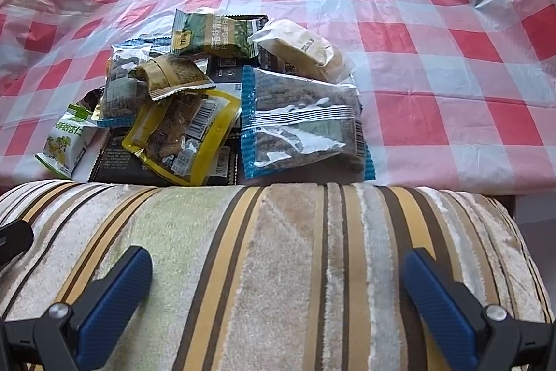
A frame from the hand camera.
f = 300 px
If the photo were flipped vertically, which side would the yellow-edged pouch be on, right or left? left
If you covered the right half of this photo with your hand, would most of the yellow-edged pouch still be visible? yes
